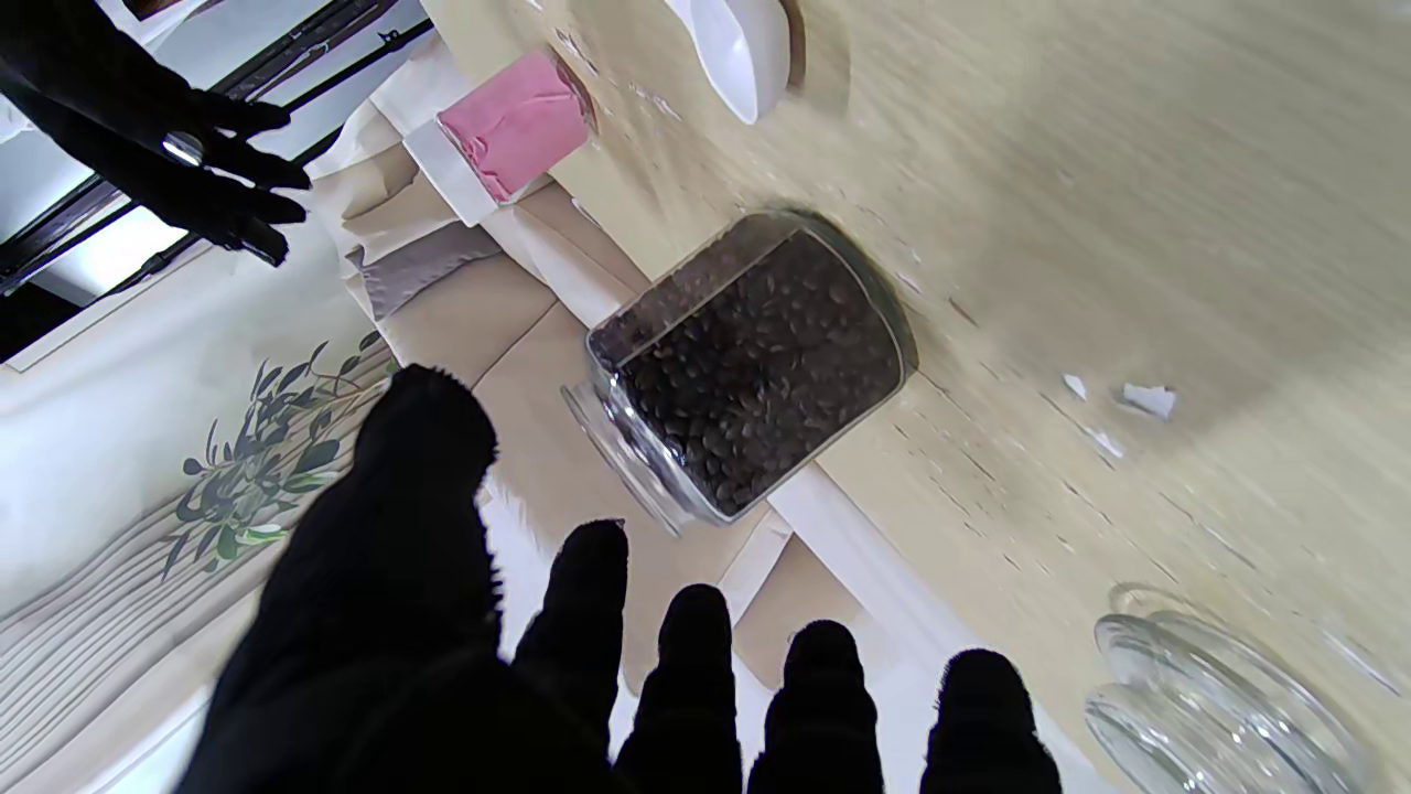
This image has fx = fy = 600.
the lid @ (1213,694) depth value (mm) ... 201
the jar @ (751,363) depth value (mm) ... 254
width of the jar @ (751,363) in scene (mm) ... 145
